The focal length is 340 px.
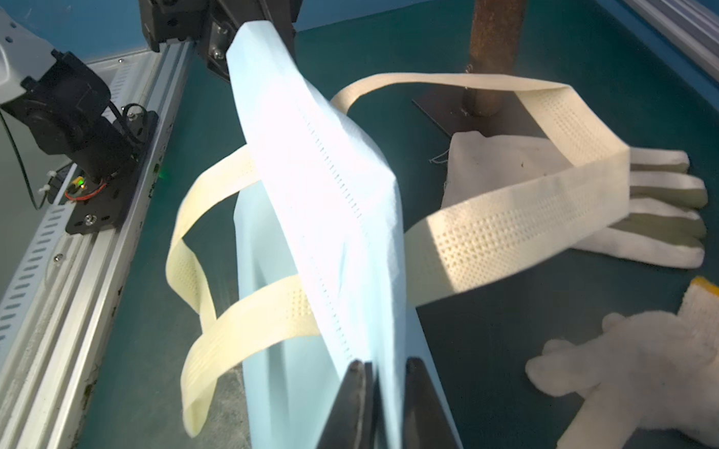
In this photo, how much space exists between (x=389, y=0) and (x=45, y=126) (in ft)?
1.829

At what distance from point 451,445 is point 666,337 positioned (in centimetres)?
31.5

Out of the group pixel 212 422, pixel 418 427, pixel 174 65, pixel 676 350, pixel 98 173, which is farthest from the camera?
pixel 174 65

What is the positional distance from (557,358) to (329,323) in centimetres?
27.0

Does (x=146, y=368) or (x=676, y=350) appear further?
(x=146, y=368)

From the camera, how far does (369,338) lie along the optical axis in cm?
8.8

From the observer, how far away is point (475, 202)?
11.3 centimetres

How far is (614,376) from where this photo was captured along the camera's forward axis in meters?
0.276

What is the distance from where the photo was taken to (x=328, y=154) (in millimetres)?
115

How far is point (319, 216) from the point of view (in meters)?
0.111

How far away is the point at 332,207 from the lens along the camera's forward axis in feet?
0.349

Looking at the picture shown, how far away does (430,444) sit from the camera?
69mm

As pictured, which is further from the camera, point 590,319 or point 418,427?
point 590,319

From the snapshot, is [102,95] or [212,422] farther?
[102,95]

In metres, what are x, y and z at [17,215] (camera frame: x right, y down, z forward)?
(-0.487, -0.015, 0.514)

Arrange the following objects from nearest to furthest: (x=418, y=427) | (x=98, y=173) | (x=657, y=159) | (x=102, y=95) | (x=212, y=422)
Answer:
(x=418, y=427) → (x=212, y=422) → (x=657, y=159) → (x=102, y=95) → (x=98, y=173)

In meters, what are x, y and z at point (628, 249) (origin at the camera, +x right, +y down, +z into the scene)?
(0.256, 0.021, 0.321)

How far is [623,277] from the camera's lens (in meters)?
0.319

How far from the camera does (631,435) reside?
0.259 m

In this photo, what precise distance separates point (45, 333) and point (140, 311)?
10.6cm

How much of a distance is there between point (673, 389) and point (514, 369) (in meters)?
0.110

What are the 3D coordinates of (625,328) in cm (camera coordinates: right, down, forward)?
(22.4, 8.0, 29.1)

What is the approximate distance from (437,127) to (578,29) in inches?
11.67
